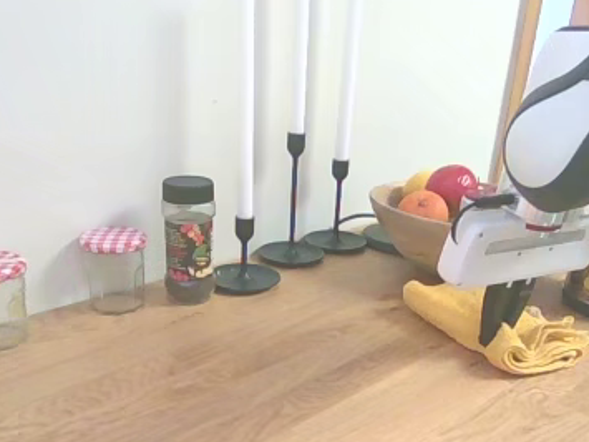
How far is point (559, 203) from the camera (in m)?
0.509
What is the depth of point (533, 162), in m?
0.503
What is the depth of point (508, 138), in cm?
52.6
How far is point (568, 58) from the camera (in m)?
0.568
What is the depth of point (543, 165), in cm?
49.7
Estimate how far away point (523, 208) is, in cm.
64.0
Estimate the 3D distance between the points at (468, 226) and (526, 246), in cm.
8.3
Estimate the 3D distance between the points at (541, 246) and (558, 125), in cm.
22.4
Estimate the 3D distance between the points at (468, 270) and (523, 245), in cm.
7.1
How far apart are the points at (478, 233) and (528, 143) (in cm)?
14.2
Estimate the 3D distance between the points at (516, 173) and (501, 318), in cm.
25.0
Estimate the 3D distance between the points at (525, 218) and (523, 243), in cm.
3.9
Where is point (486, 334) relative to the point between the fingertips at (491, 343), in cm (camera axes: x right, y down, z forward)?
-0.9, -1.0, -0.9
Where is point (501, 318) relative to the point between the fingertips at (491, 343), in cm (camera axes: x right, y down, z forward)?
0.0, -3.0, -3.6
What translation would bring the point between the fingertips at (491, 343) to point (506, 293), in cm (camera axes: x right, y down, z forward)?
-0.1, -5.7, -5.6
